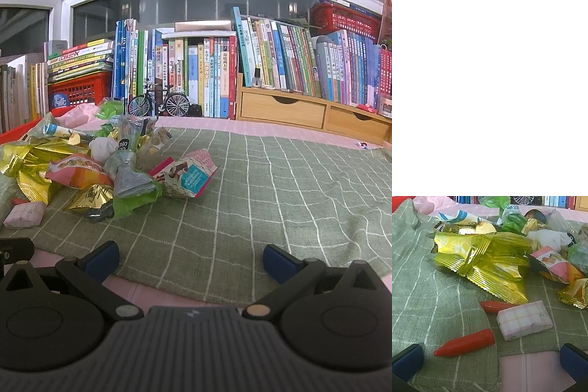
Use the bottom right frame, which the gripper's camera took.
Prompt: Work out how long the checked tissue pack at <524, 319> is. Use inches. Leave out the unit.
Response: 1.6

Prompt: Hey, how wide's the checked tissue pack at <524, 319> in inches? Leave out the unit.
Response: 1.0

Prompt: Say how far the pink-orange packet at <556, 265> is from the checked tissue pack at <524, 319>. Use inches. Leave out the unit.
Response: 2.4

Prompt: Could you estimate how far the checked tissue pack at <524, 319> is from the camera in inches? Leave out the unit.
Response: 6.4

